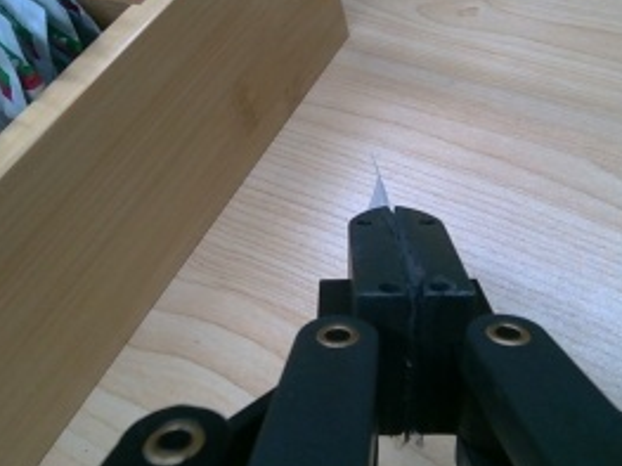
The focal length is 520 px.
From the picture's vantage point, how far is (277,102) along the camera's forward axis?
207 millimetres

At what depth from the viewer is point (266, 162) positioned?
0.209 metres

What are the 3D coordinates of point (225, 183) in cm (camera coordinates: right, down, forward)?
(-3.2, -1.9, 19.7)

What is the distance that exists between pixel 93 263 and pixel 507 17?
0.194 m

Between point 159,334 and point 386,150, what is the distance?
10.6 cm

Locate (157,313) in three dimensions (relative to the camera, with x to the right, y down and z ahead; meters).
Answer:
(-0.053, 0.028, 0.186)

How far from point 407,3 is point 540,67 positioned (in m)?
0.075

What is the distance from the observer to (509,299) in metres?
0.157

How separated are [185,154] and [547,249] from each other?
0.404 feet

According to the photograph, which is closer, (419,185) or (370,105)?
(419,185)

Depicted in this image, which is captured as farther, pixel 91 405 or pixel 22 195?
pixel 91 405

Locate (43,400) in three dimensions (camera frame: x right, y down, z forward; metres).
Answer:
(-0.080, 0.050, 0.162)

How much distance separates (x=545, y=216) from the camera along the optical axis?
0.549ft

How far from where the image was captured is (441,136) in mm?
195

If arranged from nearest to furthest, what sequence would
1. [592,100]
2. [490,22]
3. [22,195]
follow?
[22,195]
[592,100]
[490,22]

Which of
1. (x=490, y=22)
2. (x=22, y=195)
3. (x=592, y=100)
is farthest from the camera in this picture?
(x=490, y=22)

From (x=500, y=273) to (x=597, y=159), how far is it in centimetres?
5.7

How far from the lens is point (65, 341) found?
160mm

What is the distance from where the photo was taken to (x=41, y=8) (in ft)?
0.436

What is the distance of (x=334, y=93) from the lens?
0.722 ft

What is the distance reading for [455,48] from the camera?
0.710ft

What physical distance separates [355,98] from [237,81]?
5.6 centimetres

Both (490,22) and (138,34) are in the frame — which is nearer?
(138,34)
